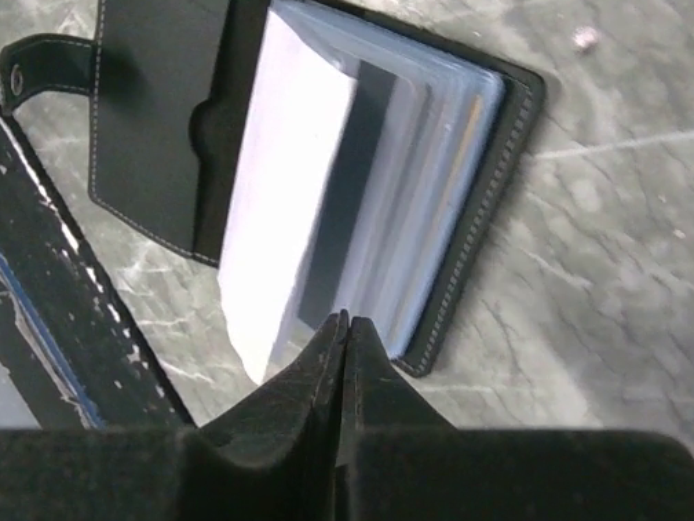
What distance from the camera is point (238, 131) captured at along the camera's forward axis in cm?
20.1

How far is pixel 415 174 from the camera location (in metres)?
0.18

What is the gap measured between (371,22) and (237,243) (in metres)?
0.08

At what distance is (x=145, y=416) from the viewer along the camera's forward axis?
30.2cm

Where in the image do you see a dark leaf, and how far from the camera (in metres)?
(372, 186), 0.184 metres

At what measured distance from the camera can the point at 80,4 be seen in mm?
232

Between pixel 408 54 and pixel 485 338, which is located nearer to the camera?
pixel 408 54

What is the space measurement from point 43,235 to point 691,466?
31.0 cm

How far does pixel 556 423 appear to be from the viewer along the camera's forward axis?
19.0 cm

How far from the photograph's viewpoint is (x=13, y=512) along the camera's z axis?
0.103ft

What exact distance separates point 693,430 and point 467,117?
11.1 centimetres

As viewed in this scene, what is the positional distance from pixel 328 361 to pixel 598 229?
0.10m

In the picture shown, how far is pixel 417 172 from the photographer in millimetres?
177

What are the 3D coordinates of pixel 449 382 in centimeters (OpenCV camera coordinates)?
(3.5, 4.2, 20.5)

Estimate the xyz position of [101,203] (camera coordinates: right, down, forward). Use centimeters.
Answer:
(-10.4, -2.4, 25.7)

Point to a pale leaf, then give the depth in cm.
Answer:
(289, 186), 17.1 cm

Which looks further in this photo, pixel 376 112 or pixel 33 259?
pixel 33 259

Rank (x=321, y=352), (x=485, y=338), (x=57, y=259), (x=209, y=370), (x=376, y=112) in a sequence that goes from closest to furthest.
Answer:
1. (x=321, y=352)
2. (x=376, y=112)
3. (x=485, y=338)
4. (x=209, y=370)
5. (x=57, y=259)

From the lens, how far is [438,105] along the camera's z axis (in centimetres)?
16.4
